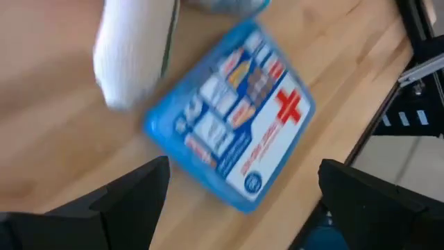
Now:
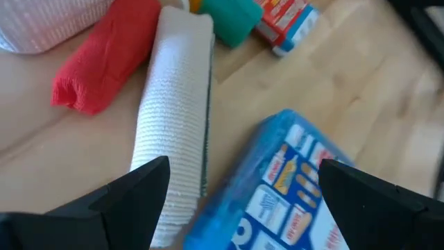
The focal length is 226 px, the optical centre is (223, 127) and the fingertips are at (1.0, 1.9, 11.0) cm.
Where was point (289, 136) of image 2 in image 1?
[248, 41]
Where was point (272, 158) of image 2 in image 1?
[229, 55]
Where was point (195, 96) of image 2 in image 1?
out of view
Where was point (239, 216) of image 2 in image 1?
[194, 92]
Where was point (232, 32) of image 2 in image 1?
out of view
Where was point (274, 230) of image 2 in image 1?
[221, 112]
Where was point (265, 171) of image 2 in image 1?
[222, 63]
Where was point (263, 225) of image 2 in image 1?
[213, 105]
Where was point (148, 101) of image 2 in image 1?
out of view
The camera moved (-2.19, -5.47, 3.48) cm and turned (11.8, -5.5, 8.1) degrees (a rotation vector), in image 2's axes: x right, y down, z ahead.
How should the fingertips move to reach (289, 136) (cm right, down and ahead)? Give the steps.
Match in image 1: (248, 41)
Lens distortion: small
Without the rotation = (248, 41) rotated by (-11.8, 5.5, -8.1) degrees = (260, 86)
Disparity in y = 86 - 136 = -50 px
Pixels from centre = 86 - 127 = -41 px
Depth = (focal length * move down - pixels from centre * move ahead) / disparity = (226 * (-5.47) - (-41) * 3.48) / (-50) = (-1236.22 - (-142.68)) / (-50) = -1093.54 / (-50) = 21.9 cm
Right of the camera = (x - centre x) * depth / focal length = (289 - 223) * 21.9 / 226 = 6.4 cm
Down from the camera = (y - centre y) * depth / focal length = (136 - 127) * 21.9 / 226 = 0.9 cm
Offset = (right, down, depth) - fingertips = (6.4, 0.9, 21.9) - (1.0, 1.9, 11.0) = (5.4, -1.0, 10.9) cm
Between the fingers? no
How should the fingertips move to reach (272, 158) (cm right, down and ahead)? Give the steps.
Match in image 1: (229, 55)
Lens distortion: small
Without the rotation = (229, 55) rotated by (-11.8, 5.5, -8.1) degrees = (243, 102)
Disparity in y = 102 - 158 = -56 px
Pixels from centre = 102 - 127 = -25 px
Depth = (focal length * move down - pixels from centre * move ahead) / disparity = (226 * (-5.47) - (-25) * 3.48) / (-56) = (-1236.22 - (-87)) / (-56) = -1149.22 / (-56) = 20.5 cm
Right of the camera = (x - centre x) * depth / focal length = (272 - 223) * 20.5 / 226 = 4.4 cm
Down from the camera = (y - centre y) * depth / focal length = (158 - 127) * 20.5 / 226 = 2.8 cm
Offset = (right, down, depth) - fingertips = (4.4, 2.8, 20.5) - (1.0, 1.9, 11.0) = (3.4, 0.9, 9.5) cm
Between the fingers? no
